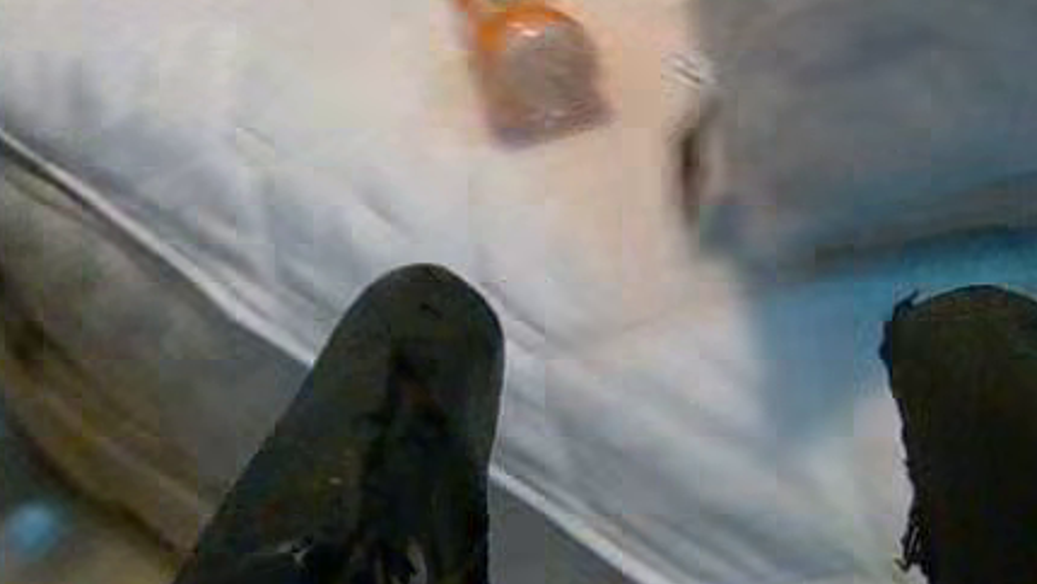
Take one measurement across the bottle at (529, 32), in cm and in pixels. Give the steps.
True size ≈ 5.3 cm
Opposite edges: (465, 52), (576, 18)
Size in the image = sqrt((576 - 465)^2 + (52 - 18)^2) = 116 px
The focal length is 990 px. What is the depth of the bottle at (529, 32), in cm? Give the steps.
Depth = focal length * true size / size in the image = 990 * 5.3 / 116 = 45.2 cm
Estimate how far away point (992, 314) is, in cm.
8.9
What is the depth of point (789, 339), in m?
0.353
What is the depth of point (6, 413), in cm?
95.1
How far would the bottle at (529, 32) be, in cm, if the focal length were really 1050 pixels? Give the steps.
Depth = focal length * true size / size in the image = 1050 * 5.3 / 116 = 48.0 cm
